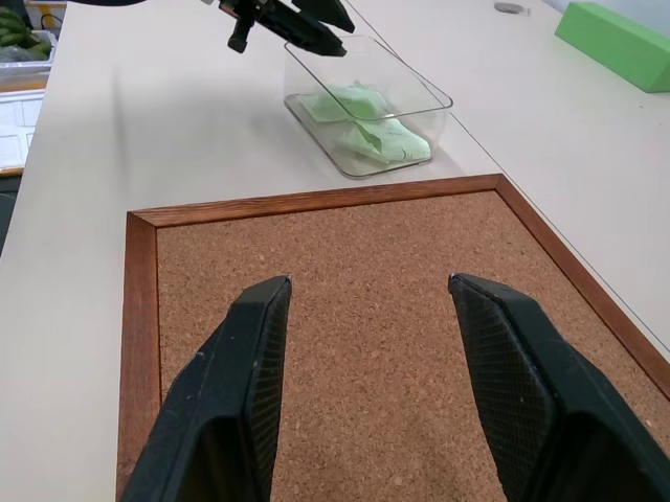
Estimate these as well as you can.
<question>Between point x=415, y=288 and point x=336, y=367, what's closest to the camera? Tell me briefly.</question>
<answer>point x=336, y=367</answer>
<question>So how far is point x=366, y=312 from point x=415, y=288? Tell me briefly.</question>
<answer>Looks like 3.8 centimetres.</answer>
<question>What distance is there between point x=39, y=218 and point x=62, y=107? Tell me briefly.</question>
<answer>My estimate is 14.9 centimetres.</answer>
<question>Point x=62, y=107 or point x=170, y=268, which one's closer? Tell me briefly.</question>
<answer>I'd say point x=170, y=268.</answer>
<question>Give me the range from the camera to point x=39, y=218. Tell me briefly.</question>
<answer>About 27.2 centimetres from the camera.</answer>
